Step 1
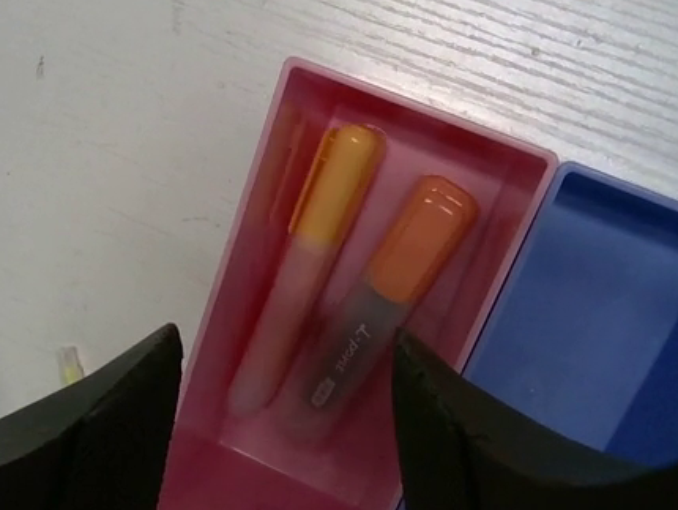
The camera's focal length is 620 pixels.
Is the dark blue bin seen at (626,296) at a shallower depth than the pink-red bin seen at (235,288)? no
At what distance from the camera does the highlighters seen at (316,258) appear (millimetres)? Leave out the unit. 222
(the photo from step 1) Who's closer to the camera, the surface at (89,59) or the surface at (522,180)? surface at (522,180)
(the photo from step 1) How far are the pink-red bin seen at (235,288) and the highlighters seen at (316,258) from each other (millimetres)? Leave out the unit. 38
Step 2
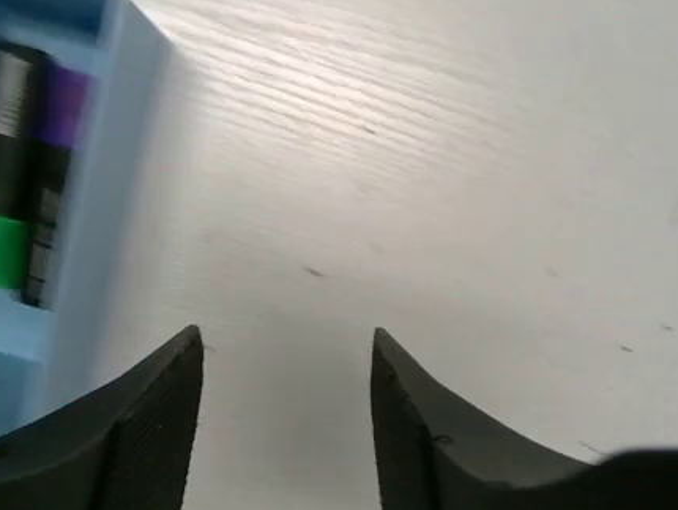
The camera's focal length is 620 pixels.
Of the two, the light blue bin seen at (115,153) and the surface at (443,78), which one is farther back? surface at (443,78)
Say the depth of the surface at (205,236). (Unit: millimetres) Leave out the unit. 282
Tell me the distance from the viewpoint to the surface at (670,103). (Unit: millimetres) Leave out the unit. 284
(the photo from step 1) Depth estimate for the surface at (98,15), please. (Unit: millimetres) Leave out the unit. 243
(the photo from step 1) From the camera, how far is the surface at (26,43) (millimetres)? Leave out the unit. 250
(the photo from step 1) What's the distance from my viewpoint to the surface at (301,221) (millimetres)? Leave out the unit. 219
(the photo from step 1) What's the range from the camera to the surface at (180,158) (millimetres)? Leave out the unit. 248
